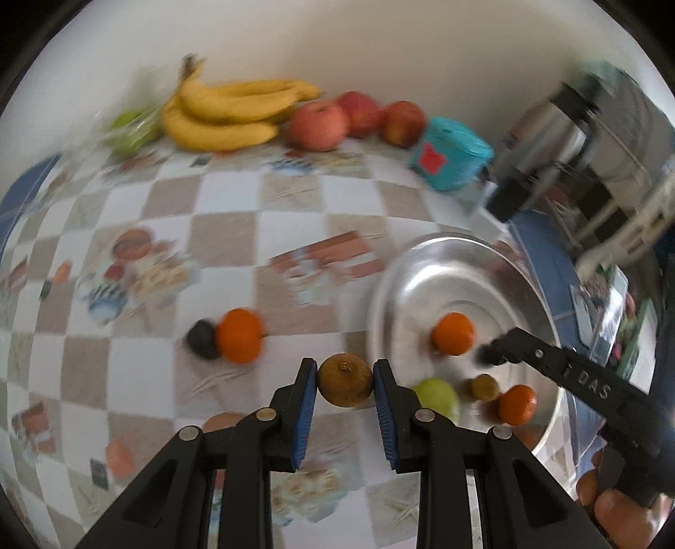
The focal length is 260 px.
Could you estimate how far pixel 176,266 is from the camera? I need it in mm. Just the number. 190
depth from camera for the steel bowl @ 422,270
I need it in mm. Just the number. 234
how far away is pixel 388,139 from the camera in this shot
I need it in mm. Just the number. 342
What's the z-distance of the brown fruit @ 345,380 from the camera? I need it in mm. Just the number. 110
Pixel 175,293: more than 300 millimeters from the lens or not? no
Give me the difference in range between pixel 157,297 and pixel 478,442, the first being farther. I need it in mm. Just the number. 108
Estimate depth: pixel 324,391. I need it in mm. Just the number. 114
